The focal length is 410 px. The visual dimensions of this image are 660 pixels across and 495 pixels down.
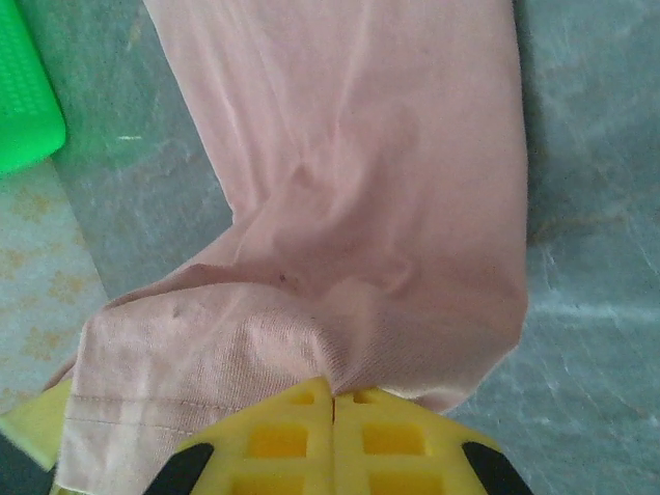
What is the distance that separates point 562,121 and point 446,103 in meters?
0.042

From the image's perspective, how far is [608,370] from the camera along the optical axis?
15.7cm

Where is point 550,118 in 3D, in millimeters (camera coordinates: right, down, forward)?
(77, -45, 140)

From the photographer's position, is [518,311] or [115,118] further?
[115,118]

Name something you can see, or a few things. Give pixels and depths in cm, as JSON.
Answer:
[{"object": "green basket", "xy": [25, 92], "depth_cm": 44.9}]

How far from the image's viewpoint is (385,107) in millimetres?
172

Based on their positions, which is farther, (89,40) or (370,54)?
(89,40)

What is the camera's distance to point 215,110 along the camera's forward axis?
0.852 ft

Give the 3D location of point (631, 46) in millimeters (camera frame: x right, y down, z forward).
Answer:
(90, -60, 119)

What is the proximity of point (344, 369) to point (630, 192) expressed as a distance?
4.51 inches

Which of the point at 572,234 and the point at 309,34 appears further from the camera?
the point at 309,34

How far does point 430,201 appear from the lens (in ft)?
0.538

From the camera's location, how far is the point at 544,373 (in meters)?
0.176

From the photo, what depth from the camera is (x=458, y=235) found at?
0.508 ft

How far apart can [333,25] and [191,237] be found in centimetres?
23.9

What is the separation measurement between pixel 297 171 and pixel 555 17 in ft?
0.437

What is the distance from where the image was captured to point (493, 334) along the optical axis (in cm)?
13.0

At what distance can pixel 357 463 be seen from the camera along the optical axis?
2.33 inches
